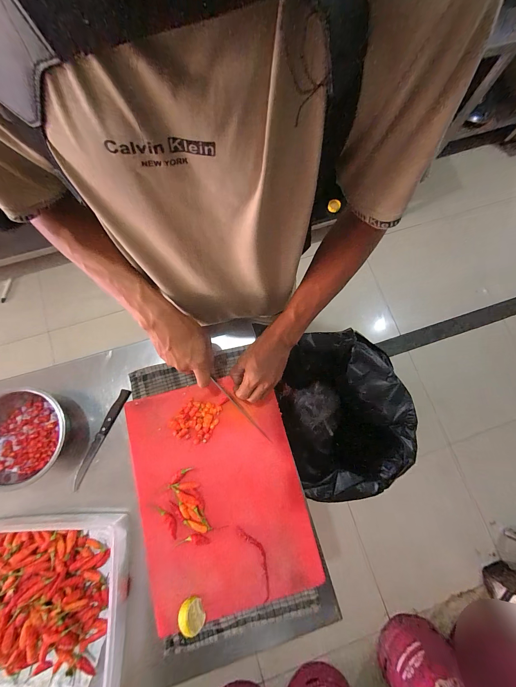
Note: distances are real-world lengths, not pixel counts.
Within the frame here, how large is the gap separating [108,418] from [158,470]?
0.459 ft

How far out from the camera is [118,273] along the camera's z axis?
37.8cm

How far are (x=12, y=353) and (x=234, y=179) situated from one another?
1.640 metres

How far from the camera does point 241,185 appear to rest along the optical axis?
0.741ft

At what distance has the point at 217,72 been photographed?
0.528ft

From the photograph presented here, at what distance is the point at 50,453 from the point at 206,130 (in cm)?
57.3

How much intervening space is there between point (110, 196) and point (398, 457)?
2.925 feet

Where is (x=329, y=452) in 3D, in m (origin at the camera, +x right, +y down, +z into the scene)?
(0.242, 0.368, 0.897)

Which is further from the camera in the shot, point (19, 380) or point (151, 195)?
point (19, 380)

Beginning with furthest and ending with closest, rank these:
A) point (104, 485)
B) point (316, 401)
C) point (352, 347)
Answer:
point (316, 401) → point (352, 347) → point (104, 485)

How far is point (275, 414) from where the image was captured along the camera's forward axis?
1.691ft

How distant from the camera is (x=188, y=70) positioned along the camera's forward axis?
0.522ft

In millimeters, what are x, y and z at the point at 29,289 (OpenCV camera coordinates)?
(-1201, -283, 1399)

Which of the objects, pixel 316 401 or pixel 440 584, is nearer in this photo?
pixel 316 401

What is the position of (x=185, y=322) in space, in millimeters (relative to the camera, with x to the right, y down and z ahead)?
(-113, -33, 416)

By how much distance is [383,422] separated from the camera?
0.824m

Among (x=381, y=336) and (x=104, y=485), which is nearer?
(x=104, y=485)

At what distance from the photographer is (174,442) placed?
0.507 metres

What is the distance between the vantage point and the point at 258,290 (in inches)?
16.08

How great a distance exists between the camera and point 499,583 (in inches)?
42.44

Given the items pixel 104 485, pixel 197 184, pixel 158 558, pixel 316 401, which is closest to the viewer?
pixel 197 184

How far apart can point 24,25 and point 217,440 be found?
0.512 metres

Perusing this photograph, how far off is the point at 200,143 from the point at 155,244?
12.5cm
